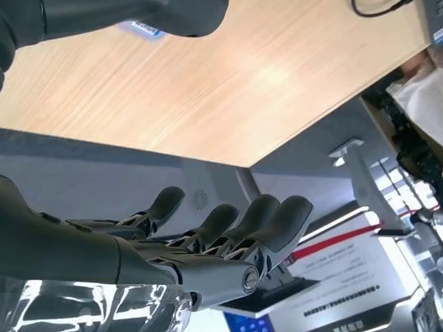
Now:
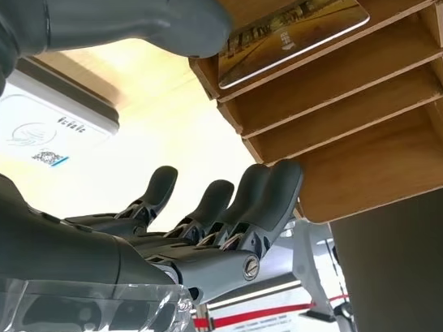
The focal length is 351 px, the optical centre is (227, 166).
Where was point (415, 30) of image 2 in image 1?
out of view
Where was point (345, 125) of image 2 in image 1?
out of view
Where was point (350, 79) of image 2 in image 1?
out of view
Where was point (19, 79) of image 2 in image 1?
out of view
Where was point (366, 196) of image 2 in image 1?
out of view
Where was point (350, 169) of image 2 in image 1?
out of view
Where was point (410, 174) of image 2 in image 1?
out of view
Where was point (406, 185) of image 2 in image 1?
out of view
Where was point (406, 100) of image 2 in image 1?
out of view
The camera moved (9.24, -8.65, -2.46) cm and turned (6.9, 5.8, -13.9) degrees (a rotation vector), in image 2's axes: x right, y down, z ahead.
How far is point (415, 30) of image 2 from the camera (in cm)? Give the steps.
Match in image 1: out of view, so can't triangulate
Depth by eye ≈ 15.9 cm
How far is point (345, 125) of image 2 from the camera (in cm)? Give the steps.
Match in image 1: out of view, so can't triangulate
Depth by eye ≈ 18.1 cm
